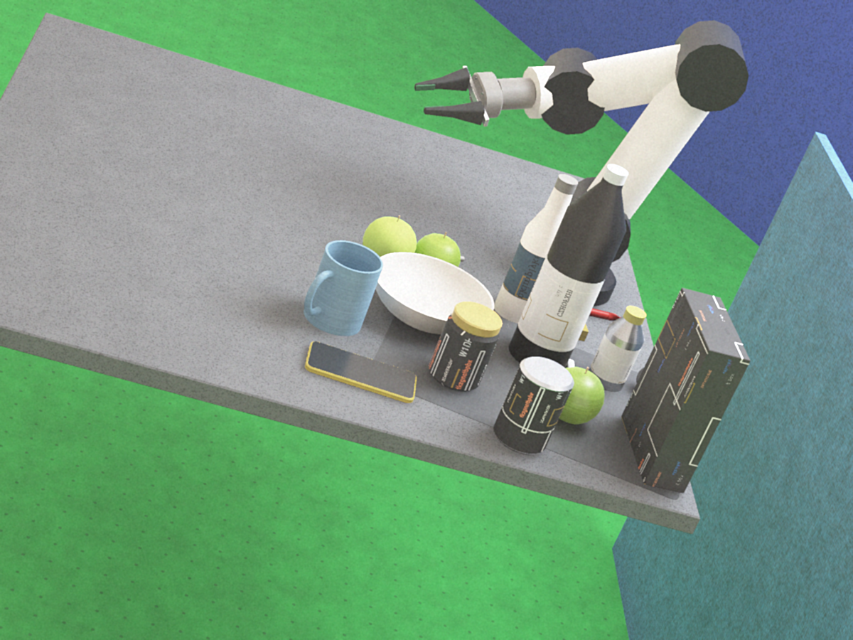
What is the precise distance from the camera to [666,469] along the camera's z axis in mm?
2227

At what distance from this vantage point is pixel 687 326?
222.0 centimetres

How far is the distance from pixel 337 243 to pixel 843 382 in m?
0.875

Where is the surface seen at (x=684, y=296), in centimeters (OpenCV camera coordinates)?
(34.4, -3.2, 225.7)

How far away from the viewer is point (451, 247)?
2.512 meters

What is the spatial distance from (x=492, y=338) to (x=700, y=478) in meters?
1.023

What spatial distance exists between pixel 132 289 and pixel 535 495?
1564mm

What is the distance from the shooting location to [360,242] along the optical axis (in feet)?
8.419

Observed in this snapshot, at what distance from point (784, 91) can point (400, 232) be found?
9.686 ft

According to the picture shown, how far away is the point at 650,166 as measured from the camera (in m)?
2.543

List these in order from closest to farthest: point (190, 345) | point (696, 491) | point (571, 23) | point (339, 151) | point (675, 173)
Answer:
point (190, 345), point (339, 151), point (696, 491), point (675, 173), point (571, 23)

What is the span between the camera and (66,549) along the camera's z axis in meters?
2.950

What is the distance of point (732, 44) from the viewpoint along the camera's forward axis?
2451mm

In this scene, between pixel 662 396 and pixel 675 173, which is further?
pixel 675 173

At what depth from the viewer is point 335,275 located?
2263 mm

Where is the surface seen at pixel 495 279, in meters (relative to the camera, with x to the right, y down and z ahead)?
(0.107, -0.062, 2.613)

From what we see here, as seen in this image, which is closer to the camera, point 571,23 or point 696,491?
point 696,491

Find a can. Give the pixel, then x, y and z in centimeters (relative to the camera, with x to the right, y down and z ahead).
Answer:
(533,405), at (13.7, 10.9, 216.0)
